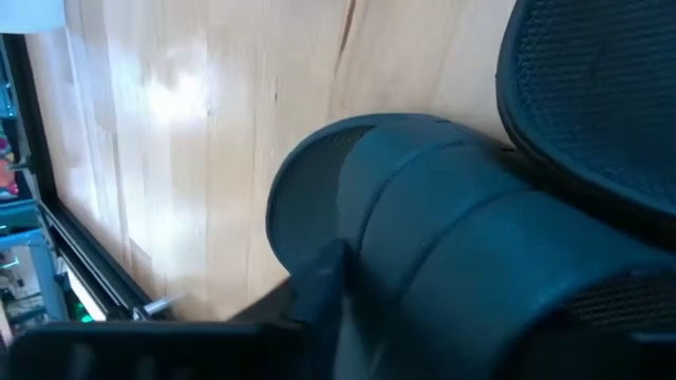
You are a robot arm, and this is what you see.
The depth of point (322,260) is 85 millimetres.
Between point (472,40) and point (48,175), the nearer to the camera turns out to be point (472,40).
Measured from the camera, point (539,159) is 86 millimetres away.
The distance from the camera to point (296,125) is 174 millimetres.
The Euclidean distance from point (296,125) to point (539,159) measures 117 millimetres.
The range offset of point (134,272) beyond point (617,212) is 282 millimetres.
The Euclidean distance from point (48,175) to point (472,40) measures 565 millimetres.
